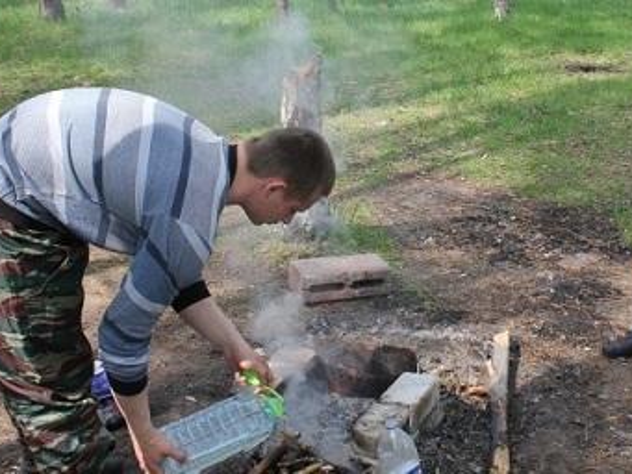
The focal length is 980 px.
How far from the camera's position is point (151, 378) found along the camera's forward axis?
4.55m

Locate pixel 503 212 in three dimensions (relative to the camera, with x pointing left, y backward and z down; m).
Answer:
(-1.30, -6.72, -0.17)

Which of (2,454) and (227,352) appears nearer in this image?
(227,352)

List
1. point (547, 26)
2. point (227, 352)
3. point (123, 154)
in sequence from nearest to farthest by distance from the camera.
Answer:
point (123, 154)
point (227, 352)
point (547, 26)

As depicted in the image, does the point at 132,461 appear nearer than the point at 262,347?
Yes

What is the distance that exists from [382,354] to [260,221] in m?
1.79

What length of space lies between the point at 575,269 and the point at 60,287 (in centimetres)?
358

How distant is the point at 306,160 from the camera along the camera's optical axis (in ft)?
8.58

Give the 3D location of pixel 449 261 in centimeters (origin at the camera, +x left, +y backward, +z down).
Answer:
(-80, -586, 15)

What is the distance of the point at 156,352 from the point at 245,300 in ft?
2.32

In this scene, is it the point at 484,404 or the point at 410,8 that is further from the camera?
the point at 410,8

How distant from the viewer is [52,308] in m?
3.03

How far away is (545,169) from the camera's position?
7589 mm

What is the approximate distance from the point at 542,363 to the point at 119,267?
2.58 m

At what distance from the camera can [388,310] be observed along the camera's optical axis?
16.9ft

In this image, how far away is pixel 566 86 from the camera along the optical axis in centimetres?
1017

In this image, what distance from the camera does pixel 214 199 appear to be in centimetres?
258

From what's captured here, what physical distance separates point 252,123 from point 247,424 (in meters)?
5.56

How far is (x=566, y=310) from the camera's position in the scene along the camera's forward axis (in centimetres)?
523

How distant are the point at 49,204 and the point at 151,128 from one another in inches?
15.0

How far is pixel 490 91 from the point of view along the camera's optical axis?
9978 mm

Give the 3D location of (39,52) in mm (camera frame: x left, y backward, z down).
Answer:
(3103, -11466, -2086)

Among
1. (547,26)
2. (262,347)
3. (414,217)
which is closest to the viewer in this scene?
(262,347)
